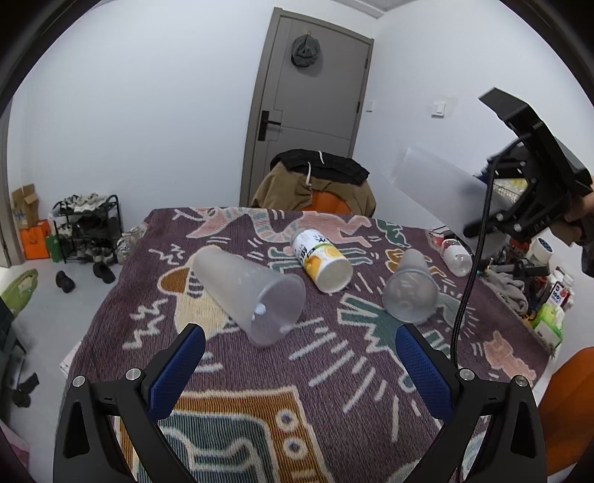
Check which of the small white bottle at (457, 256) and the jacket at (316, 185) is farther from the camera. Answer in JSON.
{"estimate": "jacket"}
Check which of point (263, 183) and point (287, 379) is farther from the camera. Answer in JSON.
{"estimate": "point (263, 183)"}
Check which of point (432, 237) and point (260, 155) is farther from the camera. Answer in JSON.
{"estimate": "point (260, 155)"}
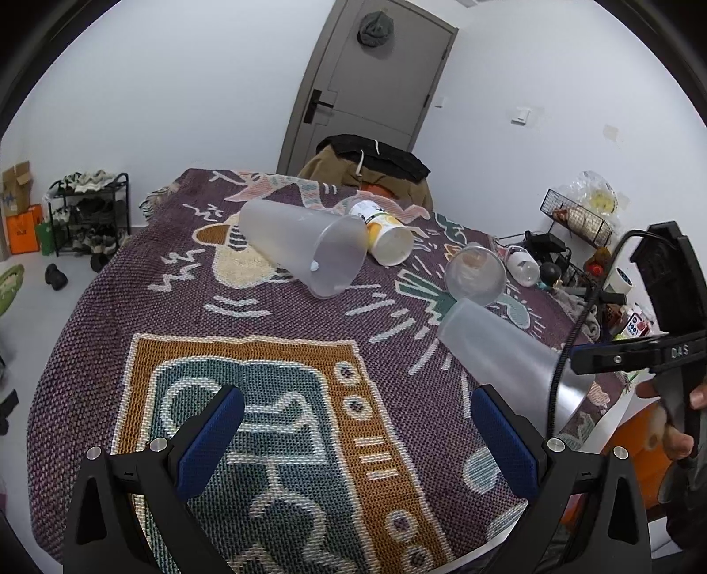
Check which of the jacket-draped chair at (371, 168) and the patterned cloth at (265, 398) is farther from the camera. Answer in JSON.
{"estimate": "jacket-draped chair"}
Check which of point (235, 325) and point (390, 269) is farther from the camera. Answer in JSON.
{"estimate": "point (390, 269)"}
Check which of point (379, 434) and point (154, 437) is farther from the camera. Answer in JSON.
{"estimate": "point (379, 434)"}
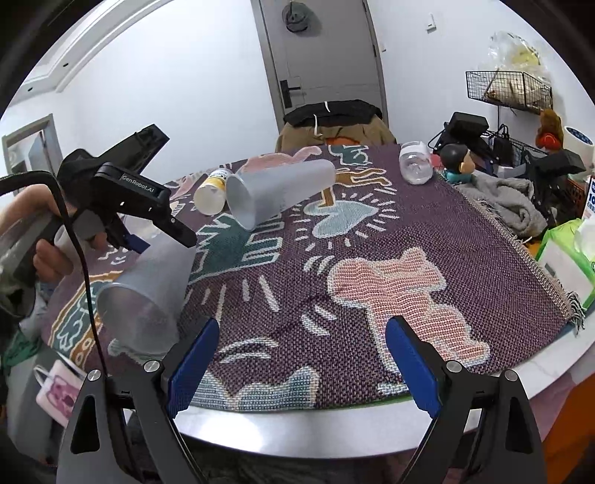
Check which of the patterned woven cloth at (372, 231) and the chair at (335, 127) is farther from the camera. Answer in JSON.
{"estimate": "chair"}
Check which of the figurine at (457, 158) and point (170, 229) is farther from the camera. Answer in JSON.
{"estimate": "figurine at (457, 158)"}
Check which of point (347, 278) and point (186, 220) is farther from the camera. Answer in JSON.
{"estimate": "point (186, 220)"}
